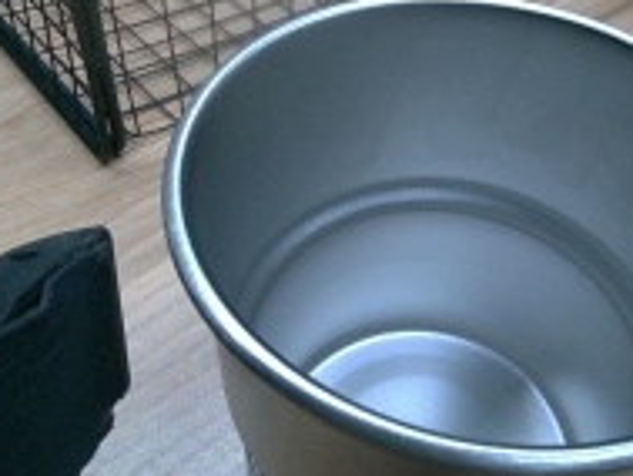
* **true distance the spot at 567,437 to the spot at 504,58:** 80 mm
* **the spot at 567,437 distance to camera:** 148 mm
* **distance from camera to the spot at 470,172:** 135 mm
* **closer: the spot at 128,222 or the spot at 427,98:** The spot at 427,98
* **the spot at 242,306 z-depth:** 123 mm
